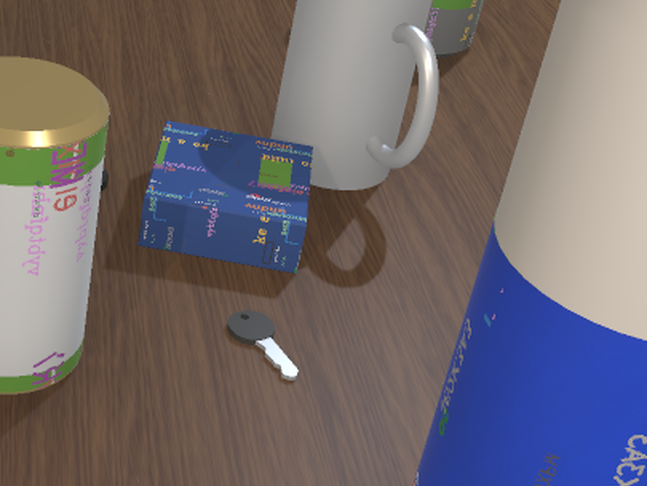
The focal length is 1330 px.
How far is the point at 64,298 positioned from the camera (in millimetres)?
510

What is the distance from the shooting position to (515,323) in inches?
15.23

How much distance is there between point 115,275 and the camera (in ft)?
1.999

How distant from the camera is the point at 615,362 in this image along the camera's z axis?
371 mm

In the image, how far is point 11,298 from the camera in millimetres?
496

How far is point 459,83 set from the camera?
852 millimetres

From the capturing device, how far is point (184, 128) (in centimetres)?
67.9

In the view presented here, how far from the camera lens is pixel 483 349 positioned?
402 mm

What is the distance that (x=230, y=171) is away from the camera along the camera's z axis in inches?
25.64
